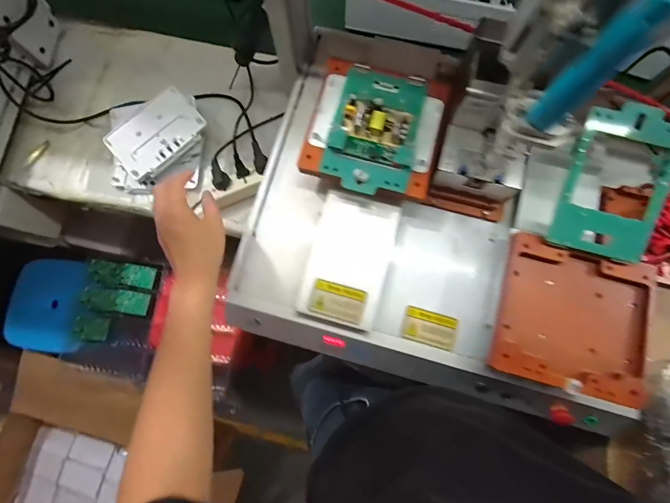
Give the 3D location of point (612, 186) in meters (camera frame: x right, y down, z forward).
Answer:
(0.461, -0.108, 0.556)

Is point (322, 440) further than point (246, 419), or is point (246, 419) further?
point (246, 419)

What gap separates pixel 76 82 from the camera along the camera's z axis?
0.772 meters

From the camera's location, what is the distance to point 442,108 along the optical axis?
52.5 cm

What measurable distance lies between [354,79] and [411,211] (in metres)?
0.230

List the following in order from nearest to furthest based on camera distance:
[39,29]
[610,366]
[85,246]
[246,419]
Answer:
[610,366]
[39,29]
[85,246]
[246,419]

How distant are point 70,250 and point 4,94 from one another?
47.8cm

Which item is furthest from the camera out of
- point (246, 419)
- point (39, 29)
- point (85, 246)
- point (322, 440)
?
point (246, 419)

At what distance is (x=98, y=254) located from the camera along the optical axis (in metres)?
1.021

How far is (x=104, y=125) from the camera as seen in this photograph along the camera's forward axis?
759mm

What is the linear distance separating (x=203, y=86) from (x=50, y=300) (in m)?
0.808

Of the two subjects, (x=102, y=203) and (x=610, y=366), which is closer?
(x=610, y=366)

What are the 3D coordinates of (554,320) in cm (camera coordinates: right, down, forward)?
(31.3, 9.8, 47.7)

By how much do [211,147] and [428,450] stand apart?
0.701m

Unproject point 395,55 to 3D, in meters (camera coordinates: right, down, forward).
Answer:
(0.108, -0.352, 0.600)

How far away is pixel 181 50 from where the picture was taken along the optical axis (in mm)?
788

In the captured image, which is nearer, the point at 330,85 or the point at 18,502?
the point at 330,85

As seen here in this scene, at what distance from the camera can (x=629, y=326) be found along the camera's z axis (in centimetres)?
46.8

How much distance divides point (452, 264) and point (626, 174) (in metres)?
0.325

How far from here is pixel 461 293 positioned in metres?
0.538

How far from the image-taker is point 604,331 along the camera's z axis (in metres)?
0.470

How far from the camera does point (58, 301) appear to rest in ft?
3.349

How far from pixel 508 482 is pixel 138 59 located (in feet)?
3.382
